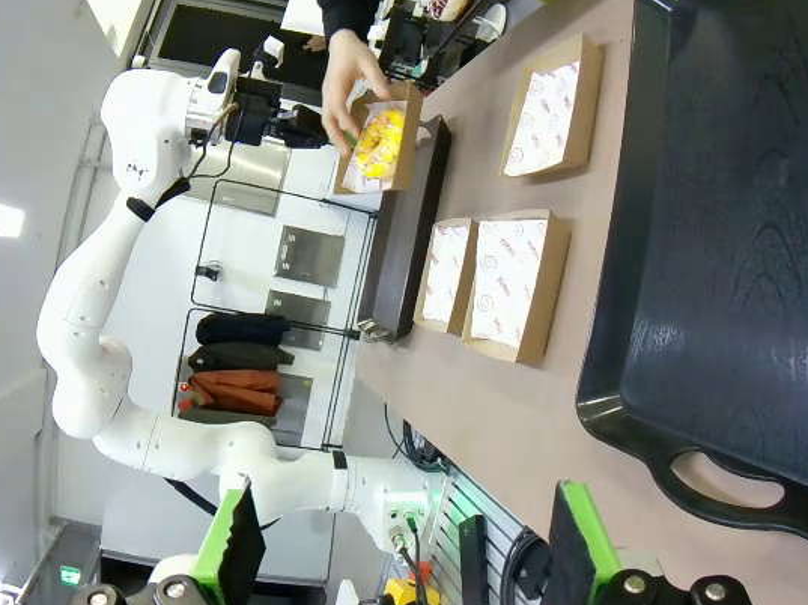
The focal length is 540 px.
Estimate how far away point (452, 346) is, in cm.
70.6
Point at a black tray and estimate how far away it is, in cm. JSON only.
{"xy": [730, 346], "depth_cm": 28.8}
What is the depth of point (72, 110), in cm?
285.4
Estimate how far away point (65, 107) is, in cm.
273.9
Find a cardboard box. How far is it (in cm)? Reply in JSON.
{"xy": [462, 273], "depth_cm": 63.7}
